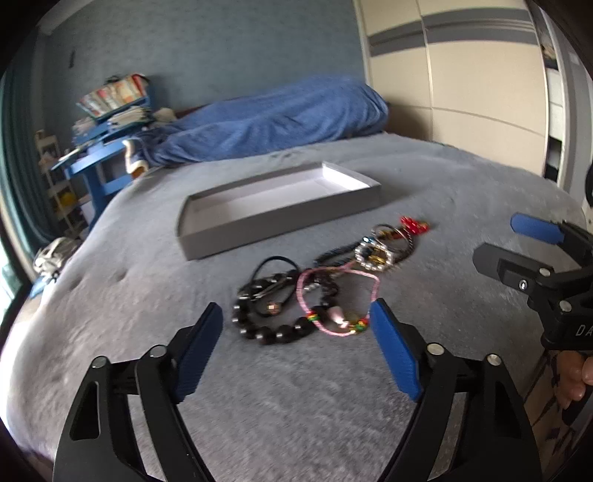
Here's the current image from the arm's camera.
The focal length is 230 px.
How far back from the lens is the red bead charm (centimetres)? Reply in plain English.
Its depth is about 26.0 cm.
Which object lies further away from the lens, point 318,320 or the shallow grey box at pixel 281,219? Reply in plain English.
My answer is the shallow grey box at pixel 281,219.
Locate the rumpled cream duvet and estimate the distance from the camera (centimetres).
No rumpled cream duvet in view, so I can't say.
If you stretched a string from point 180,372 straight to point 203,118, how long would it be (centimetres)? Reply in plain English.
Estimated: 140.5 cm.
